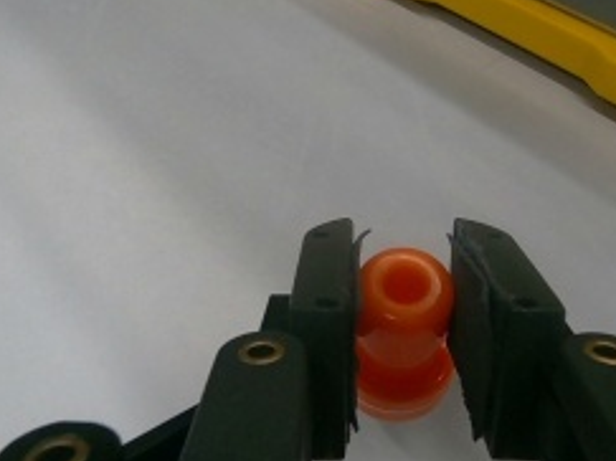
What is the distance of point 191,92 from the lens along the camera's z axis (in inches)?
8.79

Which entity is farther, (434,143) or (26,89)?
(26,89)

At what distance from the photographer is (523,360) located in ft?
0.231

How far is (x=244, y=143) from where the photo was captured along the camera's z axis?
0.668 ft

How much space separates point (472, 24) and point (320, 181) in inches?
4.75

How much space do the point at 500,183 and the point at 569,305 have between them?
0.167ft

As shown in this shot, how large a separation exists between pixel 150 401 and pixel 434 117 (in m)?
0.141

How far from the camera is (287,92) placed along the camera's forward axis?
22.2 centimetres

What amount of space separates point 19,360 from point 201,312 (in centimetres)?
4.8

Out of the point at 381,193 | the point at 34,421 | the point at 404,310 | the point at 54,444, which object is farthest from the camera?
the point at 381,193

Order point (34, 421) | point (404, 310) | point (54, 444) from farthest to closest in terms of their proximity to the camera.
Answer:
1. point (34, 421)
2. point (404, 310)
3. point (54, 444)

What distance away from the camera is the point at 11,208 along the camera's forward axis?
0.610 ft

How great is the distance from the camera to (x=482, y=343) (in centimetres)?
7.7

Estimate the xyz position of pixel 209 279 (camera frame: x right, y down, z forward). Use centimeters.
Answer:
(-2.9, 1.5, 16.6)

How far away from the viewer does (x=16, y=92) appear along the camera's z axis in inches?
8.84

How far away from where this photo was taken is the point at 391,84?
0.735ft

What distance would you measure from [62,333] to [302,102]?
0.119m

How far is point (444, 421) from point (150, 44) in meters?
0.196

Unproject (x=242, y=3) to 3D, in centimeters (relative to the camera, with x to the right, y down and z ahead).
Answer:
(-3.0, -10.6, 26.5)

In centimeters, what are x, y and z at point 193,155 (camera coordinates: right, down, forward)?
(-4.0, -2.6, 20.0)

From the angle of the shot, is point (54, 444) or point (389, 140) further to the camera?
point (389, 140)

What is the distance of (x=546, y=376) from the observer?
0.231 feet

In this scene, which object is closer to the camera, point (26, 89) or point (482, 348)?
point (482, 348)
